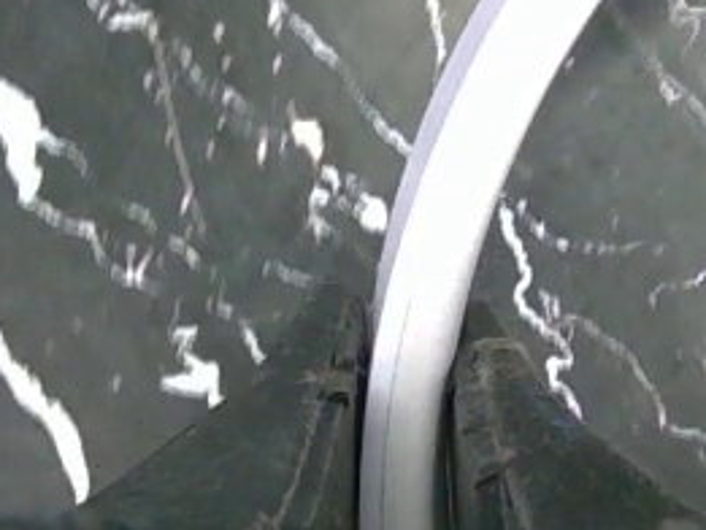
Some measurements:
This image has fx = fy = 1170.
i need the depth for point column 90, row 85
266 mm
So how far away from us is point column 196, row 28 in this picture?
259 mm
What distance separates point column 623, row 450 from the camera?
259 mm
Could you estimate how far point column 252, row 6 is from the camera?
255 mm
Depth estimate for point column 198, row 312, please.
272 mm
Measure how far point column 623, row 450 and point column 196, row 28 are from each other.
133 mm
